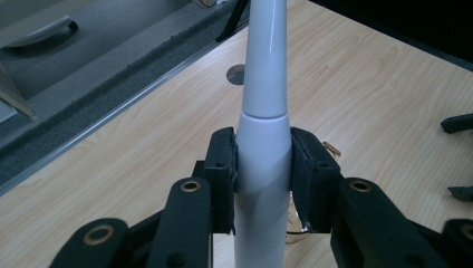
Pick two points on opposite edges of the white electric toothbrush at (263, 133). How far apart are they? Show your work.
Physical size: about 2.0 cm
Edges: (237, 133), (290, 134)
Size in the image = sqrt((290 - 237)^2 + (134 - 133)^2) = 53 px
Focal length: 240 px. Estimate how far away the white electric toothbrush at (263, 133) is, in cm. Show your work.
Depth = focal length * physical size / size in the image = 240 * 2.0 / 53 = 9.1 cm
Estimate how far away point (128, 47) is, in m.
1.390
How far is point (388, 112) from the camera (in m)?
0.356
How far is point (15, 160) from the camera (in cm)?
107.0
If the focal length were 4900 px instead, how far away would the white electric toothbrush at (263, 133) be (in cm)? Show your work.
Depth = focal length * physical size / size in the image = 4900 * 2.0 / 53 = 184.9 cm
